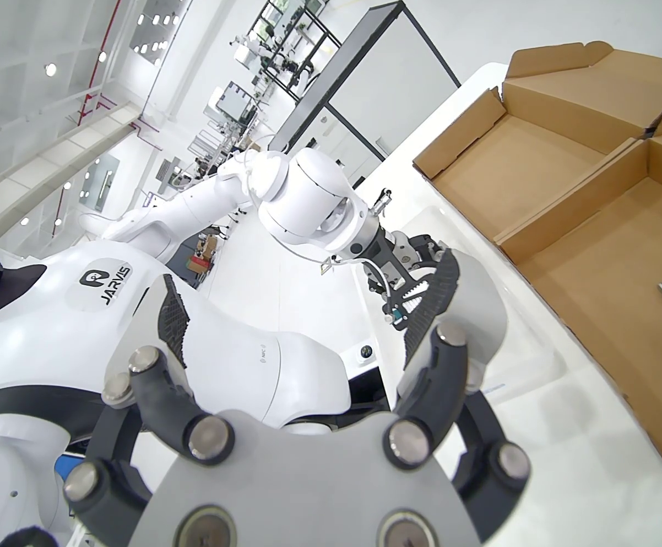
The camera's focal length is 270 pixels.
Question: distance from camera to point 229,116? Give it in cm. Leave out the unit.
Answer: 430.4

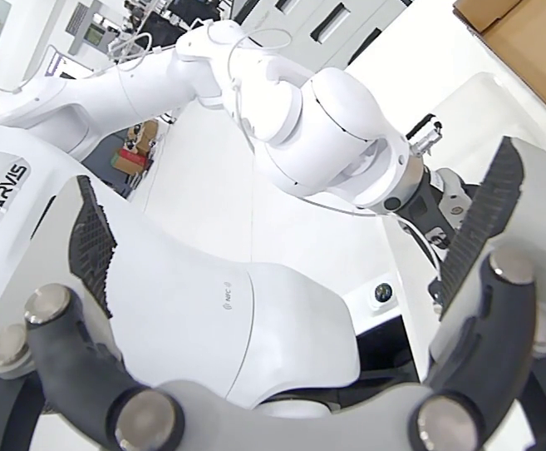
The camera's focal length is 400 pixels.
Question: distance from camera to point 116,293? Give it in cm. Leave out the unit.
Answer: 44.8

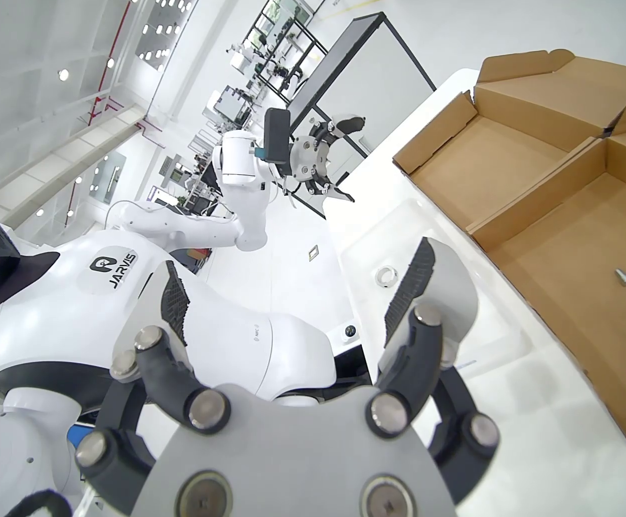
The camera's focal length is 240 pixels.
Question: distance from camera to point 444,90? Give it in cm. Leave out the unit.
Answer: 68.5

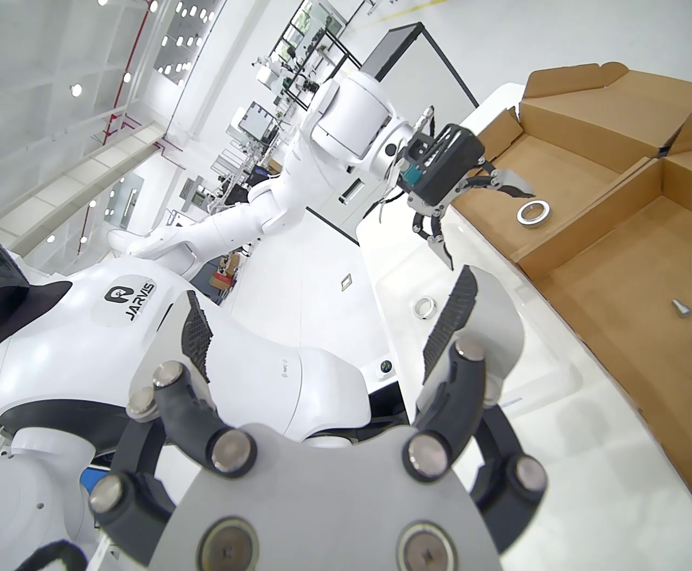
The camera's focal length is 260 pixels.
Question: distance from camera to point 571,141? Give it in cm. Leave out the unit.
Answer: 41.6

